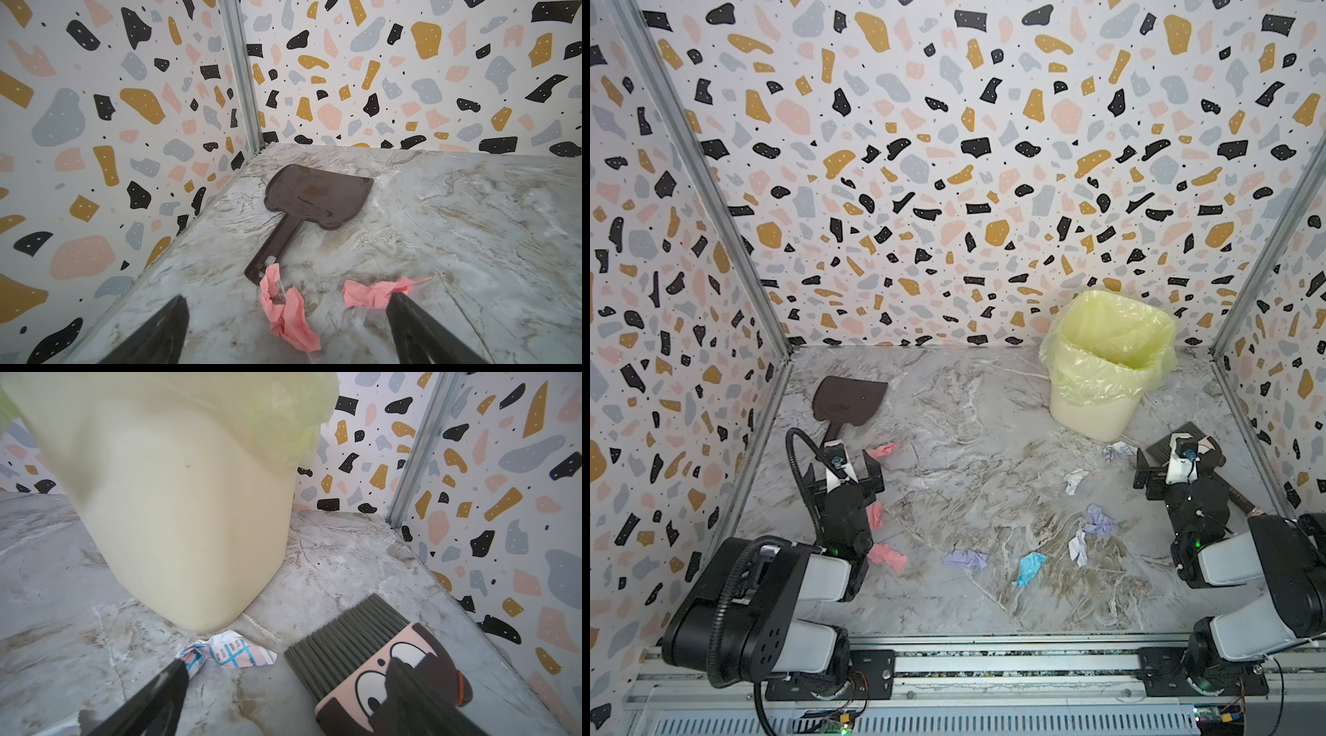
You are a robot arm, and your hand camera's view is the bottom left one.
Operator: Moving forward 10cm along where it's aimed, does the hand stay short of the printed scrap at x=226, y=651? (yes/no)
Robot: no
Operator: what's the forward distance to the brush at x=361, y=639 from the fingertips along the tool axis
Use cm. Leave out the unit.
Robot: 9.4
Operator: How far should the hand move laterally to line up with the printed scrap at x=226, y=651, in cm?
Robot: left: 5.7
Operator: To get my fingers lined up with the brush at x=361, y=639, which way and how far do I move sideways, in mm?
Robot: right: 84
